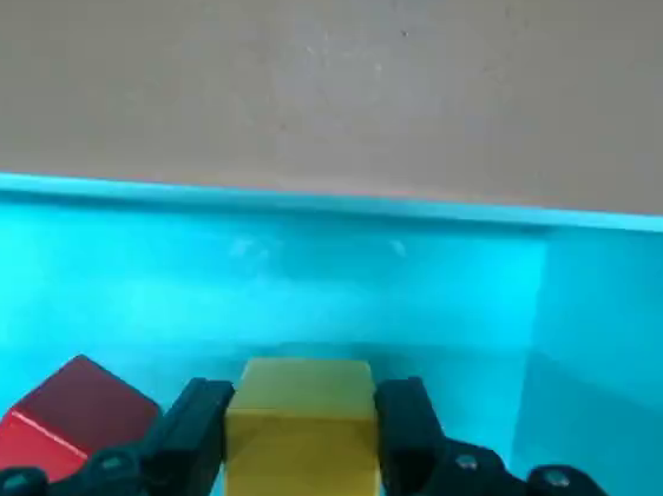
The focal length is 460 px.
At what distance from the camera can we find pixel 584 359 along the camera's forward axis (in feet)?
0.60

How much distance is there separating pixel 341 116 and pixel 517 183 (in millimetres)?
88

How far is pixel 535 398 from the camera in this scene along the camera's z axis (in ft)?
0.71

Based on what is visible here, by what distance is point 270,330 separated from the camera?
225mm

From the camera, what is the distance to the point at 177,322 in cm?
22.4

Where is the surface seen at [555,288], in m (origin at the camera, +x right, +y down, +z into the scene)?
(0.102, 0.018, 0.207)

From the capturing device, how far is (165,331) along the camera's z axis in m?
0.23

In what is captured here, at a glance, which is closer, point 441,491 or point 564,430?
point 441,491

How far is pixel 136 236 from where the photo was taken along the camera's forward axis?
0.709 ft

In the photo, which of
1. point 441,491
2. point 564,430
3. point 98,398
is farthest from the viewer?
point 98,398

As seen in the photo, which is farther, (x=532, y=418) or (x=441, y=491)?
(x=532, y=418)

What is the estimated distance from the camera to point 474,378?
0.753 ft

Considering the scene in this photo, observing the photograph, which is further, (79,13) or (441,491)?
(79,13)

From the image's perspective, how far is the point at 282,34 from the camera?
20.1 cm

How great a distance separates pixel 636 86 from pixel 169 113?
0.699 feet

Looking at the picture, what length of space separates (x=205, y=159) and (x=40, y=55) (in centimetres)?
8.4

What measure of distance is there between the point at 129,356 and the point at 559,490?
0.20m

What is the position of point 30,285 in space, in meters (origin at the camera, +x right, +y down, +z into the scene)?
(-0.146, 0.018, 0.221)

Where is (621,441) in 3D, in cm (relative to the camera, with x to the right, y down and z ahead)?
(10.2, 6.8, 15.8)

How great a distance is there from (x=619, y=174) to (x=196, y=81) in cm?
20.1

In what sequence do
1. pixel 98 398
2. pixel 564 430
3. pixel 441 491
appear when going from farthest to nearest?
pixel 98 398 > pixel 564 430 > pixel 441 491

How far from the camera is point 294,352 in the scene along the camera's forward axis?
22.7 centimetres

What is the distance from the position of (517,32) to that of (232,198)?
0.16 m
